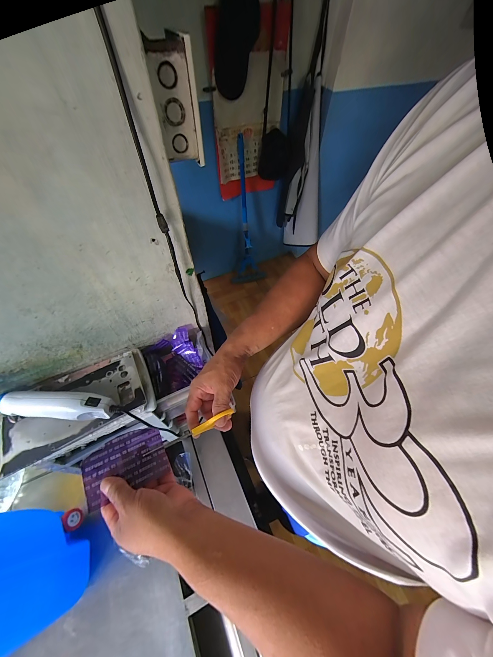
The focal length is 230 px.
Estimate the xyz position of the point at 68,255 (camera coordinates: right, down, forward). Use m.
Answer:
(-0.241, -0.098, 0.315)

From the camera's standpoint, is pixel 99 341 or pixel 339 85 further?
pixel 339 85

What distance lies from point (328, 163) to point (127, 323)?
1498 mm

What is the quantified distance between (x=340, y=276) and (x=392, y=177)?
0.09 meters

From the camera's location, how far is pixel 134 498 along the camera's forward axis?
260mm

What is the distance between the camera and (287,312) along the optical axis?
15.09 inches

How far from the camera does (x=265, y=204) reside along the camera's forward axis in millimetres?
1436

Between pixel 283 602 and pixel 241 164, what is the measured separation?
152.8 centimetres

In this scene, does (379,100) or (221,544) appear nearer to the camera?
(221,544)

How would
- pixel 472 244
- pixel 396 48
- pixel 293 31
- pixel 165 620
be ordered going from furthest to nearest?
pixel 396 48
pixel 293 31
pixel 165 620
pixel 472 244

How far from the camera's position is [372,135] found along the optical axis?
1327 millimetres

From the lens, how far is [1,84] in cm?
20.0

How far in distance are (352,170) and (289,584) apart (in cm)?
181.9

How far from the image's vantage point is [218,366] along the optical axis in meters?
0.35

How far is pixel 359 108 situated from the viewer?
47.81 inches

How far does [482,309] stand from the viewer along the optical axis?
0.447 feet

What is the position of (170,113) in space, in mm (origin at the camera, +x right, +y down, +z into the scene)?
(-91, -259, 279)

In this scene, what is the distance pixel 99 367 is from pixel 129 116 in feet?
1.40

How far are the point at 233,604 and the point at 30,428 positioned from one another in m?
0.43

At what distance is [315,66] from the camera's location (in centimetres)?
104.9

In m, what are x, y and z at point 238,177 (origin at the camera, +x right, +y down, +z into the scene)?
(-0.046, -0.832, 1.280)

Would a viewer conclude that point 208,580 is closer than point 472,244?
No

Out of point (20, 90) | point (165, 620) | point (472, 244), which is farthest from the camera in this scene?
point (165, 620)
